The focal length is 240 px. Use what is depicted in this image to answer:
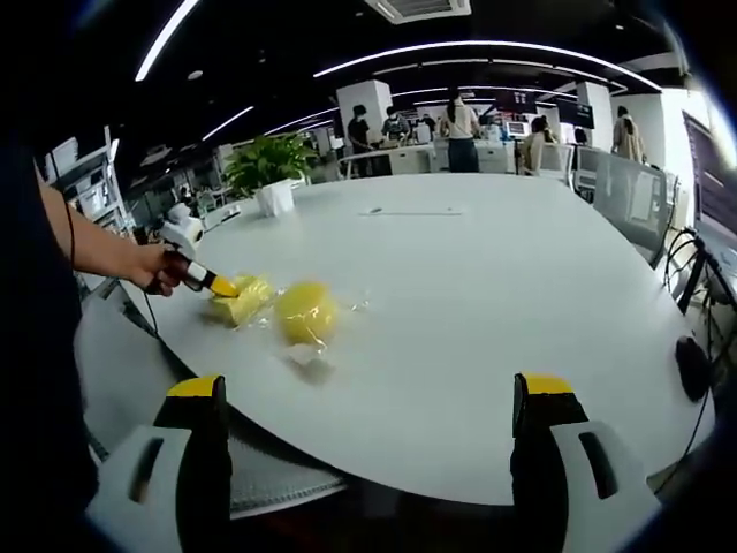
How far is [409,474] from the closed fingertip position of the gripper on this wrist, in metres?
0.096

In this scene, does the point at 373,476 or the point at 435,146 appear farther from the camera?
the point at 435,146

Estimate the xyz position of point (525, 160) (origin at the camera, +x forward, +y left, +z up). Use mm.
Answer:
(1930, -1601, 1152)

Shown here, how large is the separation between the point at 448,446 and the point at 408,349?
0.116 m

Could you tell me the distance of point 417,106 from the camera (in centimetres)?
492.7

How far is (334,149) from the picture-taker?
16.434ft

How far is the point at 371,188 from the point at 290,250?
61.2cm

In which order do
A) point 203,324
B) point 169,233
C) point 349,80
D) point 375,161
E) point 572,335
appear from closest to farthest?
point 572,335 < point 169,233 < point 203,324 < point 375,161 < point 349,80

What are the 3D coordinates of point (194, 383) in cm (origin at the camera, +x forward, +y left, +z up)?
(8.1, 8.0, -5.0)

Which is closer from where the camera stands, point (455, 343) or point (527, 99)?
point (455, 343)

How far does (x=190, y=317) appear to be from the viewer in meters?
0.371

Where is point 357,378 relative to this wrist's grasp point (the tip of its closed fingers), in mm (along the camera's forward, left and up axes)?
(97, 24, -49)

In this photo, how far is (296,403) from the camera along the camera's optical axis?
0.205 metres

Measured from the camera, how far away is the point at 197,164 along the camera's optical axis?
4314 mm

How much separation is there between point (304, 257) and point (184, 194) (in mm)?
5939

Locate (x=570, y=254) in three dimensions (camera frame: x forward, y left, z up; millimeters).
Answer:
(339, -375, 35)

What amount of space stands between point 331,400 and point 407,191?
2.657 feet

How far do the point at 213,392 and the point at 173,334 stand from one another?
0.392 m

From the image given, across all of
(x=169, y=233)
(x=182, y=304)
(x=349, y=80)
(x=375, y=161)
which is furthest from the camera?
(x=349, y=80)

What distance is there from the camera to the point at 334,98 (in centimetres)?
452.8

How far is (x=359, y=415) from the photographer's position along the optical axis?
187mm

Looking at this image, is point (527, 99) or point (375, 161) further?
point (375, 161)

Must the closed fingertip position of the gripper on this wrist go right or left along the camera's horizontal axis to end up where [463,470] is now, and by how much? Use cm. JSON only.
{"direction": "right", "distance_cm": 5.8}

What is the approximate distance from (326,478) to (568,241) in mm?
556

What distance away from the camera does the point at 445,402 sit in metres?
0.183

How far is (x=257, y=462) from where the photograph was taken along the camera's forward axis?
0.147 m

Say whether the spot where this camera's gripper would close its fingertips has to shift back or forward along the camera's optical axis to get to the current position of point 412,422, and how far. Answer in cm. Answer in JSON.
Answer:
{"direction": "forward", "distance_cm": 4.5}
